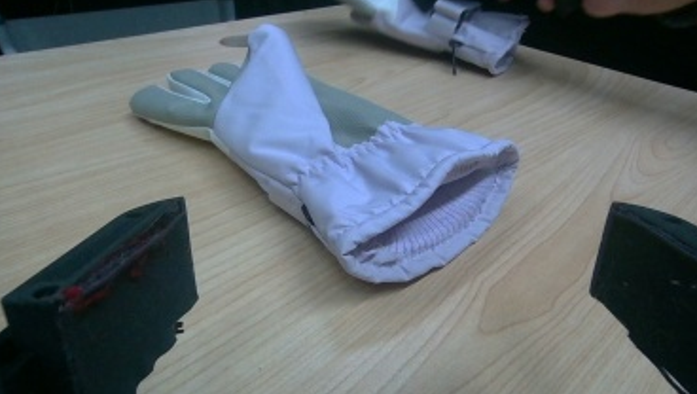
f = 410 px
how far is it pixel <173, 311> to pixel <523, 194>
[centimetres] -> Looks like 20.2 cm.
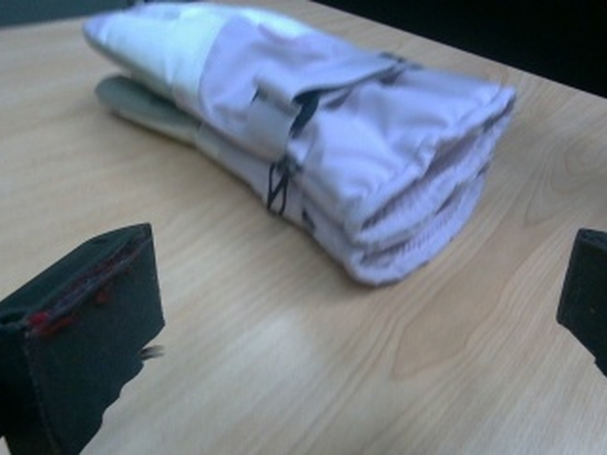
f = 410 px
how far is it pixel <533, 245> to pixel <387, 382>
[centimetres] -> Looks like 11.9 cm.
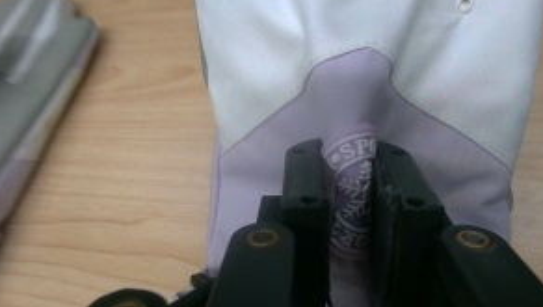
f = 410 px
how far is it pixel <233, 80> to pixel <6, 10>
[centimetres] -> Looks like 24.9 cm.
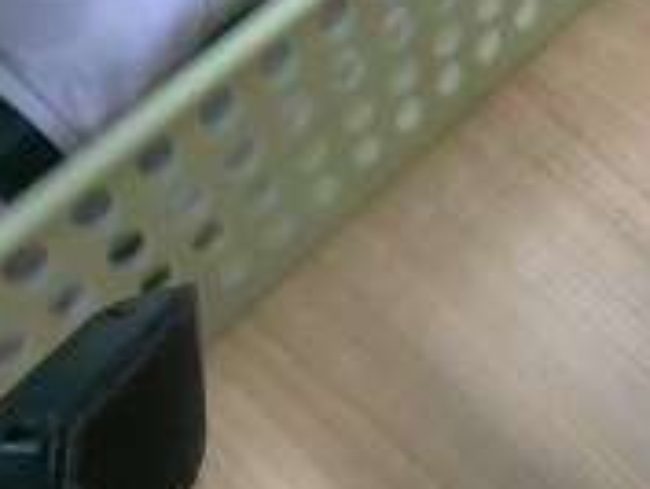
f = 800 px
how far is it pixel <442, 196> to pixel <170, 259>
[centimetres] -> Looks like 8.0 cm.
